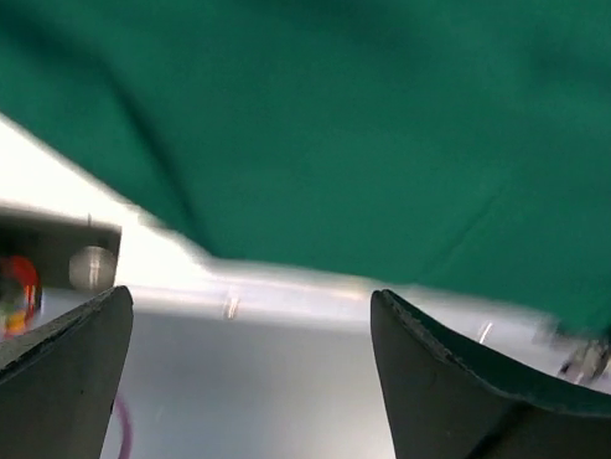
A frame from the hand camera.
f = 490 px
how far the surface at (140,166) from the surface at (73,204)
51 mm

What is the distance between the camera and the surface at (140,166)?
266 mm

distance camera the surface at (334,382)
479 mm

From the camera, how far is the surface at (73,204)?
278 mm

depth check: the surface at (148,316) vs the surface at (260,166), which is farther
the surface at (148,316)

